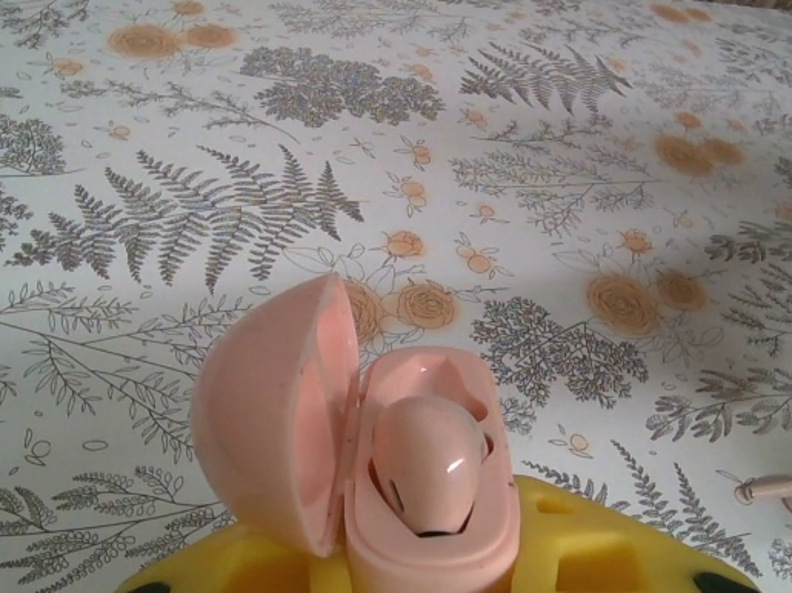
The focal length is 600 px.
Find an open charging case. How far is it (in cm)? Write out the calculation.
Position in the image: (308, 430)
Edges: (238, 321), (510, 587)
Size in pixels = sqrt((510 - 238)**2 + (587 - 321)**2) = 380 px
Actual size ~ 4.5 cm
Depth = focal length * actual size / size in pixels = 600 * 4.5 / 380 = 7.1 cm
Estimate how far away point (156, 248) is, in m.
0.269
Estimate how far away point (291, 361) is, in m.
0.068
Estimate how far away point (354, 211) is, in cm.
31.3
